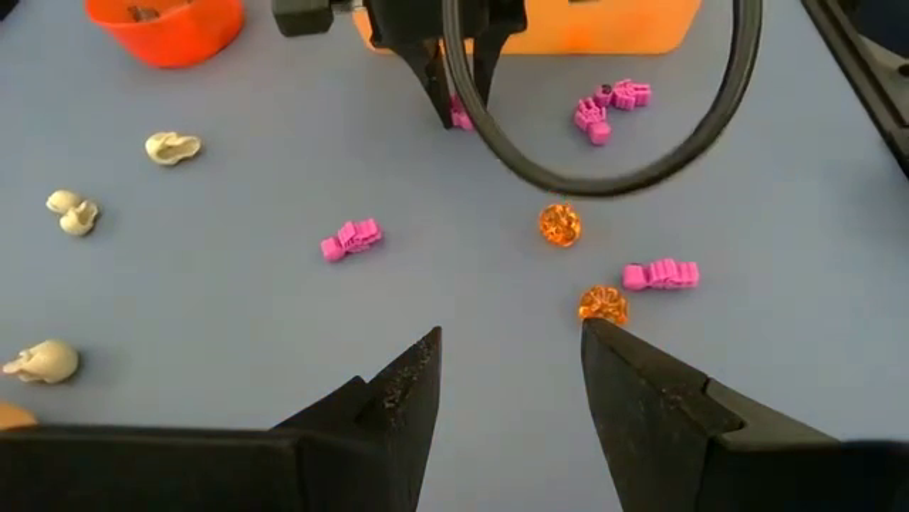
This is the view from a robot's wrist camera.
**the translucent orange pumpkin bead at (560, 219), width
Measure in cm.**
2.2cm

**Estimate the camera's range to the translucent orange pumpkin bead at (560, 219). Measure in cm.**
24.9cm

